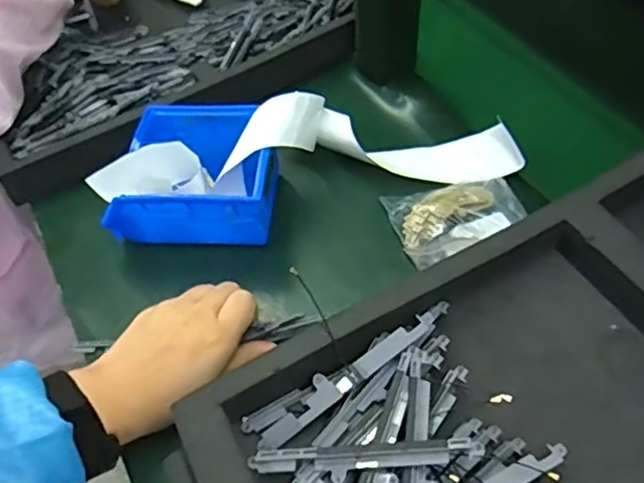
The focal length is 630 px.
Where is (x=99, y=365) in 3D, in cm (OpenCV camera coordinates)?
(-15.0, 8.4, 42.3)

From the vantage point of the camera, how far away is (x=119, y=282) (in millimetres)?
541

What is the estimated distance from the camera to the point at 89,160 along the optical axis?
1.903ft

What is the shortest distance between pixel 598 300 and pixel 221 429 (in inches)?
7.43

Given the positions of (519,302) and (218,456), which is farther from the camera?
(519,302)

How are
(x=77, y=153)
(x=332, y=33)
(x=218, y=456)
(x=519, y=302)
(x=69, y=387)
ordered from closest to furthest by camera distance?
(x=218, y=456) → (x=519, y=302) → (x=69, y=387) → (x=77, y=153) → (x=332, y=33)

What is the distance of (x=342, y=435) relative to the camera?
0.863 feet

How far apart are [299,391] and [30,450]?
166mm

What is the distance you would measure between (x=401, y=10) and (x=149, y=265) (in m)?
0.327

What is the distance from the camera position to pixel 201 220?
0.504m

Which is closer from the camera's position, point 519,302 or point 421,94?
point 519,302

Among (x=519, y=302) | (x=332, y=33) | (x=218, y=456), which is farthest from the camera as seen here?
(x=332, y=33)

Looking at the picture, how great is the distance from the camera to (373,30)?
1.925ft

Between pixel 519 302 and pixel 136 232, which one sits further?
pixel 136 232

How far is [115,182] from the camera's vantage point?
523mm

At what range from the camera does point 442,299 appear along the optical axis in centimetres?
30.1

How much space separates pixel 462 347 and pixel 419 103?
381 millimetres

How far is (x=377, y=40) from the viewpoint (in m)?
0.595

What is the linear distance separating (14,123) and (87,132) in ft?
0.284

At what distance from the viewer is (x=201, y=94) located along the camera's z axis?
0.609 meters

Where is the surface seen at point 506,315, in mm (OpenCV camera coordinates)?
(89, 36, 302)

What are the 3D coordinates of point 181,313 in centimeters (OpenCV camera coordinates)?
(-9.8, 5.0, 43.4)

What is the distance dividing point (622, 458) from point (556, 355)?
1.97 inches
